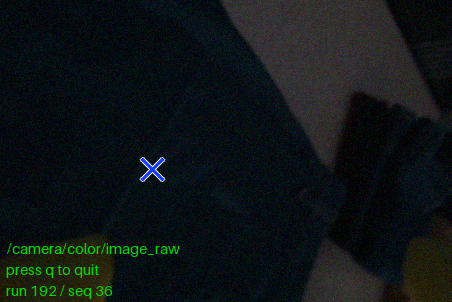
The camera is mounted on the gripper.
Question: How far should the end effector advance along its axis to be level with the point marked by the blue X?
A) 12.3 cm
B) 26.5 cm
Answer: A)

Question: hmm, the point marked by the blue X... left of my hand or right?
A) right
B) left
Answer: B)

